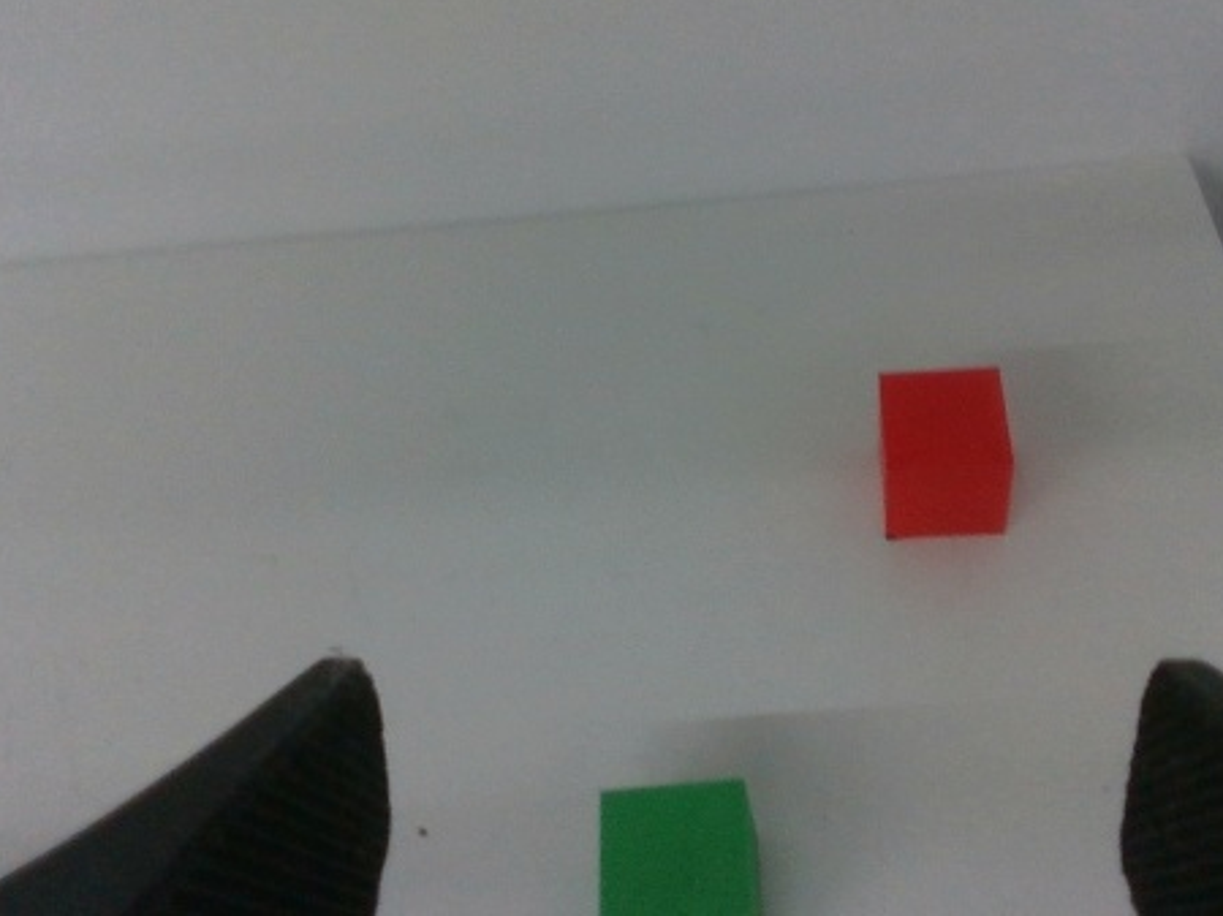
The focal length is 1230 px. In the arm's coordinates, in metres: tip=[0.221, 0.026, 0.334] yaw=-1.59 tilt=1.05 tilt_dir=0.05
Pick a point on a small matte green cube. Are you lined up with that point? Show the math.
Small matte green cube: at (678, 830)
Where the gripper would land if it went straight down: below the image
Error right in the image: about -0.043 m
Error up in the image: about 0.104 m
Image right, in the arm's axes = (cos(yaw), sin(yaw)) = (cos(-1.59), sin(-1.59)) = (-0.019, -1.000)
Image up, in the arm's axes = (-sin(yaw), cos(yaw)) = (1.000, -0.019)
Move = error right * image right + error up * image up = -0.043 * (-0.019, -1.000) + 0.104 * (1.000, -0.019) = (0.105, 0.041) m
Goal = tip + move = (0.221, 0.026) + (0.105, 0.041) = (0.326, 0.067) m
Distance to move = sqrt(0.105^2 + 0.041^2) = 0.113 m
Lined up (within 0.02 m)? 0.113 >= 0.02, so no
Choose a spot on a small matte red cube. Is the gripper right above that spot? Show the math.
Small matte red cube: at (944, 411)
Where the gripper would land if it went straight down: below the image
Error right in the image: about 0.063 m
Error up in the image: about 0.268 m
Image right, in the arm's axes = (cos(yaw), sin(yaw)) = (cos(-1.59), sin(-1.59)) = (-0.019, -1.000)
Image up, in the arm's axes = (-sin(yaw), cos(yaw)) = (1.000, -0.019)
Move = error right * image right + error up * image up = 0.063 * (-0.019, -1.000) + 0.268 * (1.000, -0.019) = (0.267, -0.068) m
Goal = tip + move = (0.221, 0.026) + (0.267, -0.068) = (0.488, -0.042) m
Distance to move = sqrt(0.267^2 + (-0.068)^2) = 0.276 m
Lined up (within 0.02 m)? 0.276 >= 0.02, so no
